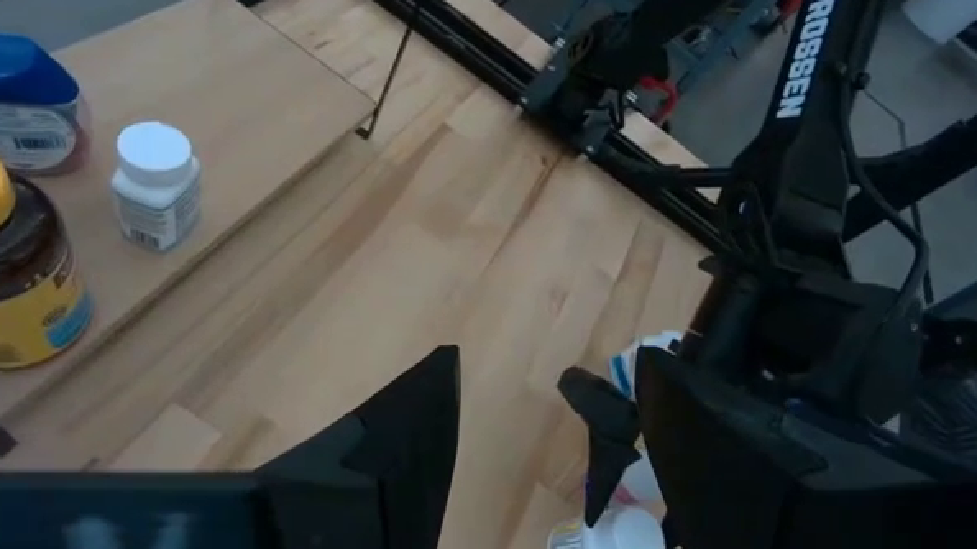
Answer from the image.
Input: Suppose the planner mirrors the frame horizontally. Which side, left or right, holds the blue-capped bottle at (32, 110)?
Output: right
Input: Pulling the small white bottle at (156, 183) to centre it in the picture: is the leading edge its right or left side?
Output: right
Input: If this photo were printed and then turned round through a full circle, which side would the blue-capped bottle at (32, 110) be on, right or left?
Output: left
